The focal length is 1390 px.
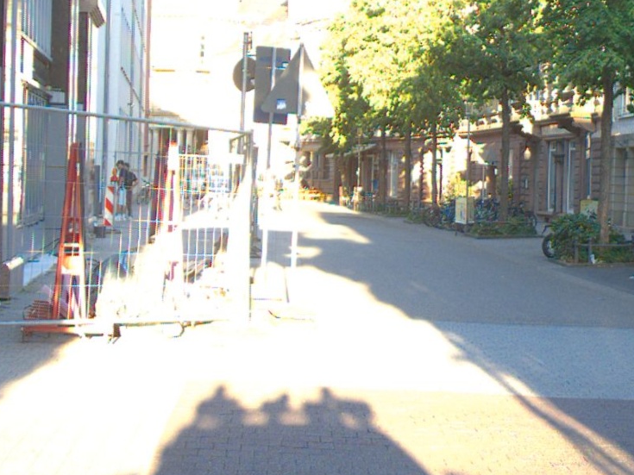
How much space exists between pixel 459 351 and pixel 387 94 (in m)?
45.5

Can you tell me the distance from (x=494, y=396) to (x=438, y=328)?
5.56m

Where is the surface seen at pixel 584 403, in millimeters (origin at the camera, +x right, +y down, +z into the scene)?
(2066, 1228, 10677)

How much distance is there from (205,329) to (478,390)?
423 centimetres

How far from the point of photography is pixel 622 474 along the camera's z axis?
7.85m

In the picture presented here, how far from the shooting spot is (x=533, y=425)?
30.5 feet

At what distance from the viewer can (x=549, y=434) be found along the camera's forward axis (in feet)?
29.4

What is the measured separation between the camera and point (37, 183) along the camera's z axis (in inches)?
1011

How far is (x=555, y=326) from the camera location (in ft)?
56.8

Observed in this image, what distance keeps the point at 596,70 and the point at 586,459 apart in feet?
71.8

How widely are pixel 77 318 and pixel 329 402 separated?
14.9ft

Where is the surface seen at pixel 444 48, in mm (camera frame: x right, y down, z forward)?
(4039, -5714, 43872)

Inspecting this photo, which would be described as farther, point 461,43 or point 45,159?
point 461,43

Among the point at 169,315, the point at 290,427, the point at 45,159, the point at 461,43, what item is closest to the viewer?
the point at 290,427

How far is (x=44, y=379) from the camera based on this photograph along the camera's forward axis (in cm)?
1054

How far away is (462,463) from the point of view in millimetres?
8085

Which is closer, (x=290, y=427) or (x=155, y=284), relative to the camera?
(x=290, y=427)

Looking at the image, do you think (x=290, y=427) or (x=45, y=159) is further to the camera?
(x=45, y=159)

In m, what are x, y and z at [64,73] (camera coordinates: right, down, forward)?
(-4.96, -3.08, 27.78)

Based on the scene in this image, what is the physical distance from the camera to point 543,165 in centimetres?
6100

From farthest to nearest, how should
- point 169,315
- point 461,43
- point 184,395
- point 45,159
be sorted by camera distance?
point 461,43, point 45,159, point 169,315, point 184,395

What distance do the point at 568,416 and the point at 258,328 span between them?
16.1ft

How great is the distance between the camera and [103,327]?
13.0 m
